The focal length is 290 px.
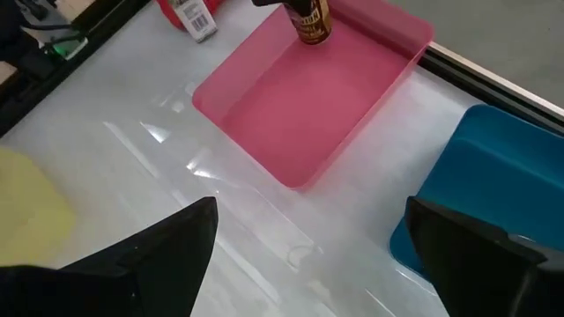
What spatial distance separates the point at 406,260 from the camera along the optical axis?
12.09 inches

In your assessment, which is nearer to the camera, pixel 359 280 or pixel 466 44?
pixel 359 280

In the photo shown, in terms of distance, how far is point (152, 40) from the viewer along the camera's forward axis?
490mm

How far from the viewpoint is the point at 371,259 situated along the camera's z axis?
0.323 metres

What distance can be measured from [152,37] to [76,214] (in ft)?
1.021

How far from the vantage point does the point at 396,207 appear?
336 millimetres

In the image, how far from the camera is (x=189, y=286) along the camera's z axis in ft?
0.275

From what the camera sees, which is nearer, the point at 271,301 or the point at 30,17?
the point at 271,301

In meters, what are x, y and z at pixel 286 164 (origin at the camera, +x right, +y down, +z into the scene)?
(0.000, 0.006, 0.375)

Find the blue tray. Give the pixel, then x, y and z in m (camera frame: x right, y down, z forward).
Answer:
(481,177), at (0.221, 0.020, 0.323)

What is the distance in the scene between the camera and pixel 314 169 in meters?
0.365

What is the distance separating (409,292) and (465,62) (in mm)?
294

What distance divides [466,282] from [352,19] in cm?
40.8

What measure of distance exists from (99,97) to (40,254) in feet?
0.816

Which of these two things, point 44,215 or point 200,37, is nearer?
point 44,215

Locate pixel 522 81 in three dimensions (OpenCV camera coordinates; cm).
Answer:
(102.0, -34.1, 122.9)

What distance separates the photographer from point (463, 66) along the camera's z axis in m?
0.360

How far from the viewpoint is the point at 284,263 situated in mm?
338
